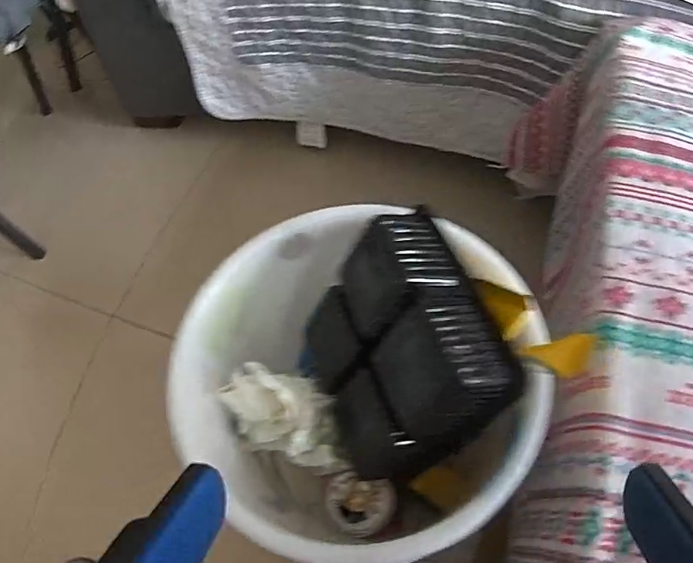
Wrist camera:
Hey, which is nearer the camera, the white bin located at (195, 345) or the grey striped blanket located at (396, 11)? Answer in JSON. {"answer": "white bin"}
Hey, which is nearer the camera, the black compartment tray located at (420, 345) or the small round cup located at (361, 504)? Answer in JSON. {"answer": "black compartment tray"}
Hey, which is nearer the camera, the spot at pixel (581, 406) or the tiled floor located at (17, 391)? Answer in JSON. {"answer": "spot at pixel (581, 406)"}
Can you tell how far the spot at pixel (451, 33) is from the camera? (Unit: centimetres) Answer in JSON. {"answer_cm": 47.4}
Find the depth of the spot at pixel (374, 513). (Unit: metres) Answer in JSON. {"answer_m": 0.266}
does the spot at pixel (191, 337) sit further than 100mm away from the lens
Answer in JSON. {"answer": true}
